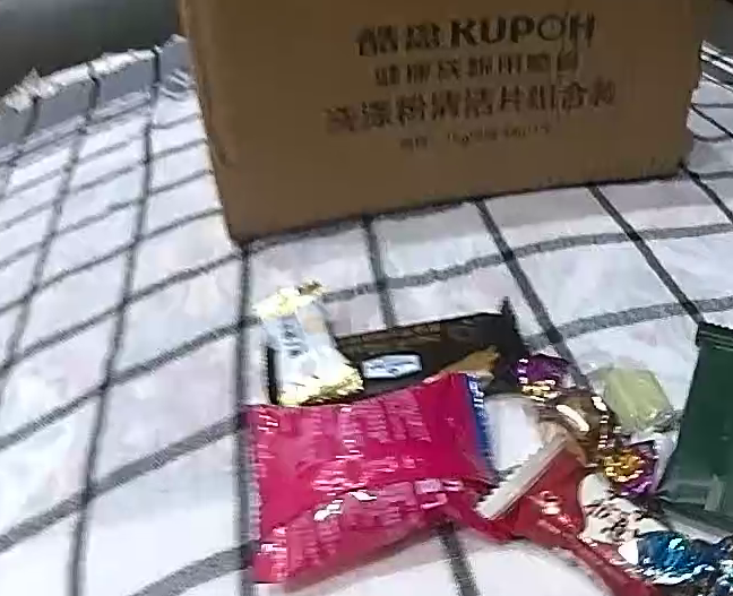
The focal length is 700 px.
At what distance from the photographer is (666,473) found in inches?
7.41

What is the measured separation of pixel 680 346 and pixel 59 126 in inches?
19.65

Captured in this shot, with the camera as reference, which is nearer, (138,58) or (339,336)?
(339,336)

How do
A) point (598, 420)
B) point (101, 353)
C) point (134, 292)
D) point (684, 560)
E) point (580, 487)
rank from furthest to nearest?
point (134, 292)
point (101, 353)
point (598, 420)
point (580, 487)
point (684, 560)

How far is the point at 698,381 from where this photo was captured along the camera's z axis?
0.212m

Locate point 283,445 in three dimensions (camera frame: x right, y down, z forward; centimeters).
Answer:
(-2.5, 4.1, 19.8)

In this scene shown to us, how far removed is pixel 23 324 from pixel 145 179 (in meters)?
0.131

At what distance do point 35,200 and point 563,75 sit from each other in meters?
0.325

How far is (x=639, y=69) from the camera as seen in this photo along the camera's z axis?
297 millimetres

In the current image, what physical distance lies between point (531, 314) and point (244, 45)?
15.7cm

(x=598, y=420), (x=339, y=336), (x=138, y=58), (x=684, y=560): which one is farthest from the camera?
(x=138, y=58)

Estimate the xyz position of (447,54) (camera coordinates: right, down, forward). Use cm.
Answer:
(2.9, -10.4, 28.3)

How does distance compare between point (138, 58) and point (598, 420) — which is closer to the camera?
point (598, 420)

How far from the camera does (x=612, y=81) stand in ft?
0.983

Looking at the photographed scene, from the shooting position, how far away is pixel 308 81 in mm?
280

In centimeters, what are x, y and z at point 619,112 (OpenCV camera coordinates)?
(11.5, -9.3, 31.1)

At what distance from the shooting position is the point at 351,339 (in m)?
0.248

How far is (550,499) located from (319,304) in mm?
114

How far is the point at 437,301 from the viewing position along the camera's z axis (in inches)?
10.83

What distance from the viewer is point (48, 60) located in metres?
0.685

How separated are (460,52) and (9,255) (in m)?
0.265

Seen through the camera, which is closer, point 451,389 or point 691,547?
point 691,547

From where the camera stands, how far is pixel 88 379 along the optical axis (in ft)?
0.878
